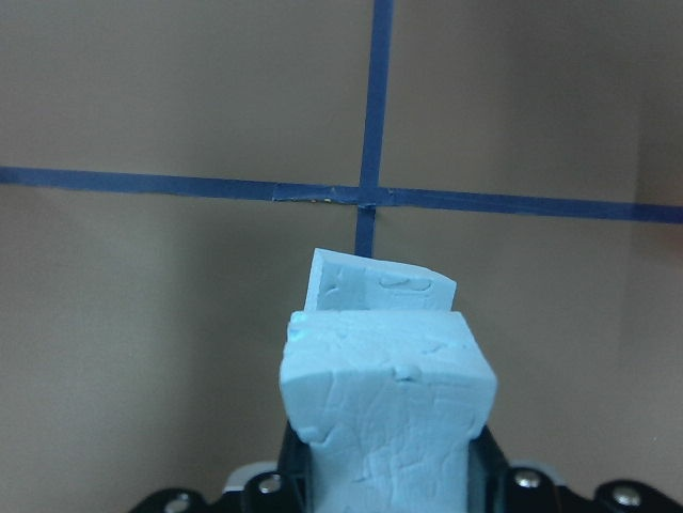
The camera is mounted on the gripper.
the spot at (66, 189) depth (centimeters) = 25.2
nearer of the spot at (289, 447) and the spot at (593, 464) = spot at (289, 447)
the spot at (132, 160) range from camera (centimeters) = 25.3
